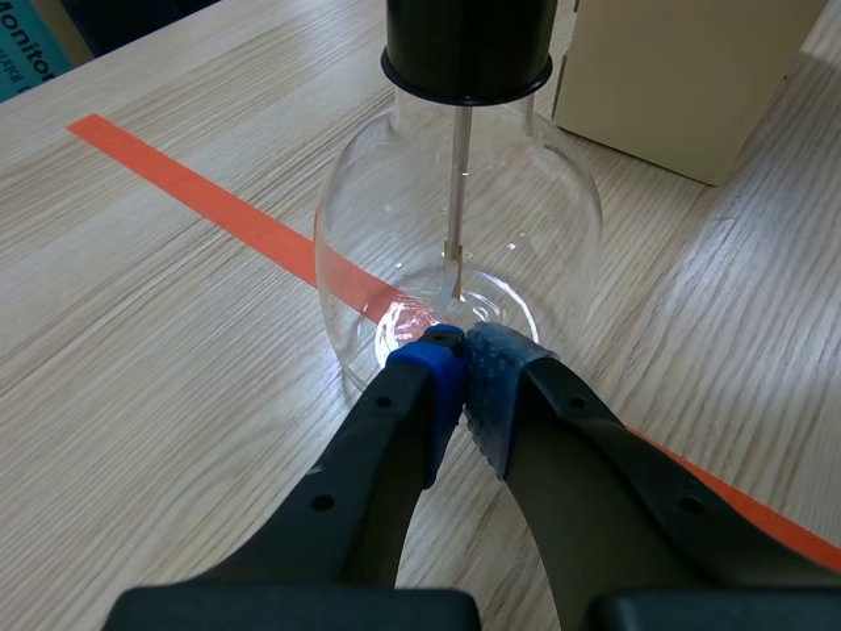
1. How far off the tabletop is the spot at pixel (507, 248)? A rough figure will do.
approximately 3 inches
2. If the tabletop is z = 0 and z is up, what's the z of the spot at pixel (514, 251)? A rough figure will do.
approximately 3 inches
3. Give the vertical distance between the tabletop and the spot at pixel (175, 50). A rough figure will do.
approximately 0 inches
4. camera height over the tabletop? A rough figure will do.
approximately 7 inches
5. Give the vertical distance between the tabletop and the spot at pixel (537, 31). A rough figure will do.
approximately 5 inches
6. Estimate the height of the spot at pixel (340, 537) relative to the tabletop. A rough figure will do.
approximately 4 inches
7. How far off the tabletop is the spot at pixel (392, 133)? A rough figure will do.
approximately 4 inches
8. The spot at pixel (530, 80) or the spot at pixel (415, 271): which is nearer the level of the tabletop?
the spot at pixel (415, 271)
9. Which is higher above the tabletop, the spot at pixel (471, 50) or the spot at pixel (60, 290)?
the spot at pixel (471, 50)
